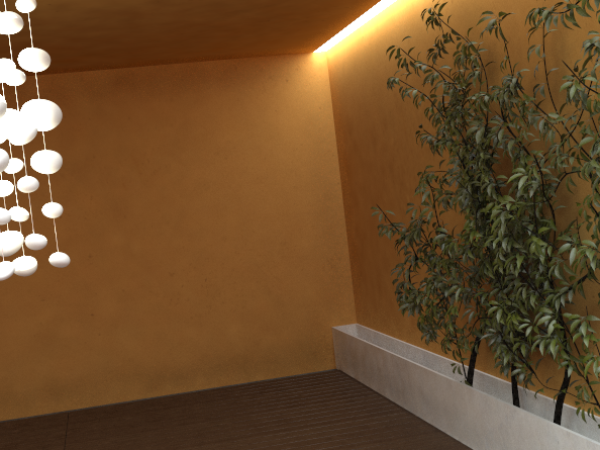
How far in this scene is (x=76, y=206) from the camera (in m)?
7.98

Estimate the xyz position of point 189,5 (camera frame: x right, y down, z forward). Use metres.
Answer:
(-0.73, -1.45, 5.91)

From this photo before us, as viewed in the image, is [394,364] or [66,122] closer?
[394,364]

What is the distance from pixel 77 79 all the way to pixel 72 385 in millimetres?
2746

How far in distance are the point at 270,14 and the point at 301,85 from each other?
1952 millimetres

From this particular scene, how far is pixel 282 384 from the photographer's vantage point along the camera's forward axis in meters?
8.00

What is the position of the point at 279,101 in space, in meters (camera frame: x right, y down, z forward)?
(-0.20, -1.15, 8.40)

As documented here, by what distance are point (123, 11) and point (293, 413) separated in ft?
10.6

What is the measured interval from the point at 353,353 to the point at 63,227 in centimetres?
281

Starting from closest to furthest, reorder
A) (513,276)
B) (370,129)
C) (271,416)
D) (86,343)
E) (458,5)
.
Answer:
(513,276)
(458,5)
(271,416)
(370,129)
(86,343)

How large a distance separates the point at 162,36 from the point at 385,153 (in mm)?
1973

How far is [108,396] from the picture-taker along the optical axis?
8045 millimetres

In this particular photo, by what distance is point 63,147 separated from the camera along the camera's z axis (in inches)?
313

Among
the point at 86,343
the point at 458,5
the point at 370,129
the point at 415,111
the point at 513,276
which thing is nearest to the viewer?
the point at 513,276

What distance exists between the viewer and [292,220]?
843 cm

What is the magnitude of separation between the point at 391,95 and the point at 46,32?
2.58 metres

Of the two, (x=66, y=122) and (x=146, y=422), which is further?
(x=66, y=122)

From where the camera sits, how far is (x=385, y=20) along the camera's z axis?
6.83 m

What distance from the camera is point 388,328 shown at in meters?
7.65

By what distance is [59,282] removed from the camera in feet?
26.1

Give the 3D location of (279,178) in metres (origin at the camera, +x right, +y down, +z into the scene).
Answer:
(-0.20, -0.44, 8.40)

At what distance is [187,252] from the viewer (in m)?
8.20

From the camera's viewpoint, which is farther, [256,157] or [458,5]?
[256,157]
